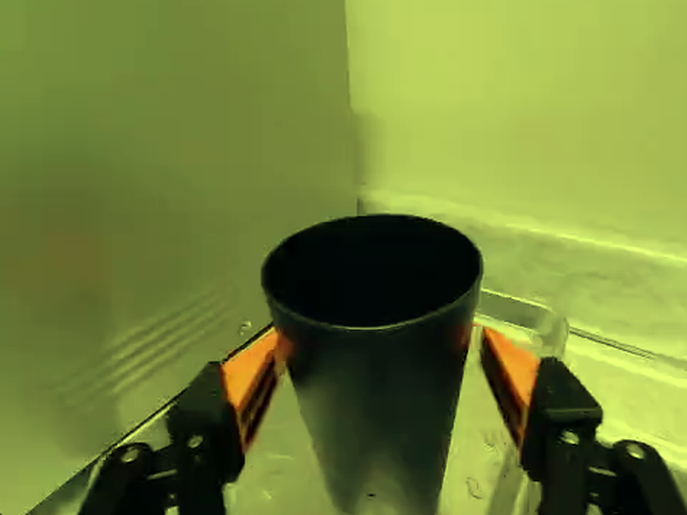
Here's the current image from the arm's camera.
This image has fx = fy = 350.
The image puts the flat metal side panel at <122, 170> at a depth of 20.3 cm.
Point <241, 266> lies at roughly 28.7 cm from the camera.
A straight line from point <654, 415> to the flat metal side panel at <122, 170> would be 39.9 cm long.
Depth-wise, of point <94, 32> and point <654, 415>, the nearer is point <94, 32>.
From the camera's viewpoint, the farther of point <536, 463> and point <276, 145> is point <276, 145>.
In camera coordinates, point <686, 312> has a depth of 27.2 cm.
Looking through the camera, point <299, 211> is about 32.7 cm away.
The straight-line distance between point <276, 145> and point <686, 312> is 38.0 cm.
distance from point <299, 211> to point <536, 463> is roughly 26.7 cm
